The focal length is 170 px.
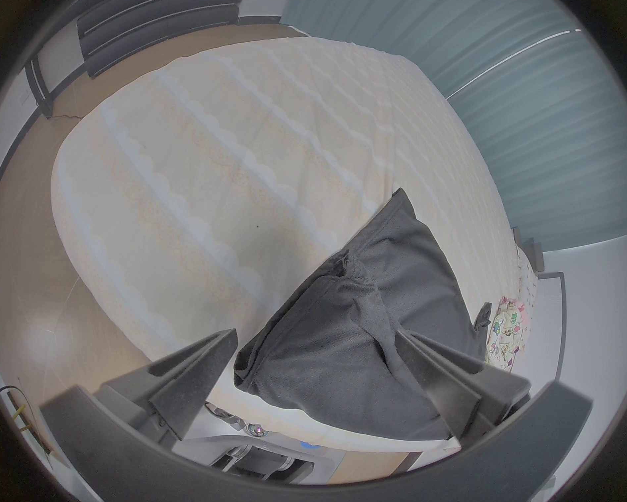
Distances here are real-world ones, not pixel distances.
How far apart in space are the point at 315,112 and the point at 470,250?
1.428ft

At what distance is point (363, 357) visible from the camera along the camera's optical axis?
0.514 feet

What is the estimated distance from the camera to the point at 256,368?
11.9cm

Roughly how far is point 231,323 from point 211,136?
0.171 m

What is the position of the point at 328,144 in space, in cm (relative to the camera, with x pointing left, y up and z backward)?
(-1.8, 12.9, -19.0)

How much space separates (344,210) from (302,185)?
0.172 feet

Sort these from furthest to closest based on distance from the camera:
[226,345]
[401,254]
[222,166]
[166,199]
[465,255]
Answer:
[465,255], [401,254], [222,166], [166,199], [226,345]

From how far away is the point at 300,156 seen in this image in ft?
0.560

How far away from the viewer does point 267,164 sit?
15.4cm

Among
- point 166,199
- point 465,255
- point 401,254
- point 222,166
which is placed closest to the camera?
point 166,199

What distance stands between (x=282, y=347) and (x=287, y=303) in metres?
0.038

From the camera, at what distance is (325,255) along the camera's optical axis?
0.165 meters

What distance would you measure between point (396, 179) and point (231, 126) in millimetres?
226

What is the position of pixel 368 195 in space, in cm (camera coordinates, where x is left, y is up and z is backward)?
(-6.8, 6.8, -20.1)

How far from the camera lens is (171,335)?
10.3 centimetres

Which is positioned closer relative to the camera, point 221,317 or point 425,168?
point 221,317

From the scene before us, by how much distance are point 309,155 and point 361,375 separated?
0.241 metres

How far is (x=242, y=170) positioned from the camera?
144mm

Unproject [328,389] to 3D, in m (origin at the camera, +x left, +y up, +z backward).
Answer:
(-0.014, -0.131, -0.137)

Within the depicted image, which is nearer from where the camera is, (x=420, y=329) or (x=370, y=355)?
(x=370, y=355)

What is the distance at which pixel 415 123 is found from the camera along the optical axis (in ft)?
1.027

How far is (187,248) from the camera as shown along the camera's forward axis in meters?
0.117

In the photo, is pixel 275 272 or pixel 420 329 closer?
pixel 275 272
